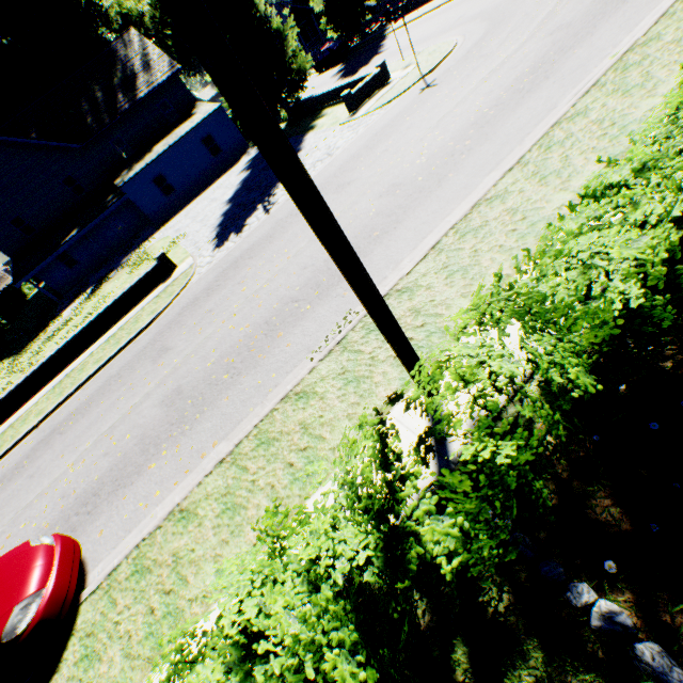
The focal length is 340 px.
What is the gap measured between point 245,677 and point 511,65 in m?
15.2

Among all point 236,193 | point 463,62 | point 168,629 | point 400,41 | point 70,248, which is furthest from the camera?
point 70,248

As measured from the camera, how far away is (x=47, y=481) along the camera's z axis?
29.5 ft

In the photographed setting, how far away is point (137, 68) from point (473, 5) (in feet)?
87.1

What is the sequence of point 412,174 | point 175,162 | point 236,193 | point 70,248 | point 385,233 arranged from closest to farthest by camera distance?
1. point 385,233
2. point 412,174
3. point 236,193
4. point 175,162
5. point 70,248

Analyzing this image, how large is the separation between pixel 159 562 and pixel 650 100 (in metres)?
11.5

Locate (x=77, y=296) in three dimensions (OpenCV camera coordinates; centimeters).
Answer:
(-1958, -336, 2531)

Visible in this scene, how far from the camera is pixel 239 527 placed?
487 centimetres

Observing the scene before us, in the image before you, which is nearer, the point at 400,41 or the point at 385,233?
the point at 385,233

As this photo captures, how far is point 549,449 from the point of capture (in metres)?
3.56

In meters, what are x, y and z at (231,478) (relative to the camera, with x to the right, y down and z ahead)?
(-1.80, 2.23, 5.56)

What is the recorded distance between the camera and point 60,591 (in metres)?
5.25

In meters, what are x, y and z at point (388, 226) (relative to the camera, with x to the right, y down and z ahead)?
(1.16, -2.81, 8.36)

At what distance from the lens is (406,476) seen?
2.50m

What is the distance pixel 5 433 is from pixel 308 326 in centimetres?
1386

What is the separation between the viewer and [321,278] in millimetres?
8438

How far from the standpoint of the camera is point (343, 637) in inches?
82.0

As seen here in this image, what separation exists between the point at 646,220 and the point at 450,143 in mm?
7886

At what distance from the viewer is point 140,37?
96.7 ft

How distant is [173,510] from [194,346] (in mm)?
4911

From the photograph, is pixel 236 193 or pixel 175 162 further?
pixel 175 162

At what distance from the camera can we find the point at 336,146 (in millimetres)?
15133

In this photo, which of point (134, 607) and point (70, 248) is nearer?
point (134, 607)
